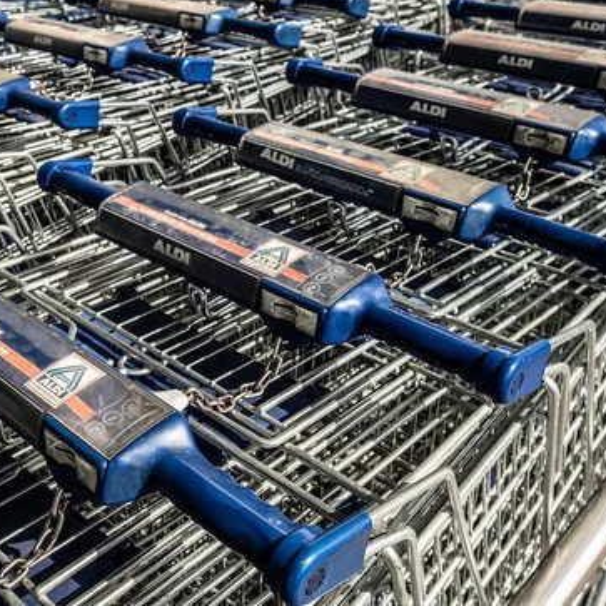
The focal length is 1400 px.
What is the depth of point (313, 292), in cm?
107.8
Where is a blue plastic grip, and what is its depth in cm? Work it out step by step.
Position in the image: (459, 353)
Edge pixels: (349, 292), (541, 383)
Size in the image = √((541 - 349)² + (383 - 292)²) = 212 px
Actual size ≈ 15.2 cm
Depth = focal length · actual size / size in the image = 1400 · 15.2 / 212 = 100.4 cm
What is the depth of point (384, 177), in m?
1.269
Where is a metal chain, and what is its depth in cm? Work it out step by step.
Position in the image: (244, 388)
Edge pixels: (201, 408), (284, 359)
Size in the image = √((284 - 201)² + (408 - 359)²) = 96 px
Actual size ≈ 7.7 cm
Depth = focal length · actual size / size in the image = 1400 · 7.7 / 96 = 112.3 cm
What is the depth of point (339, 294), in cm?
106.5
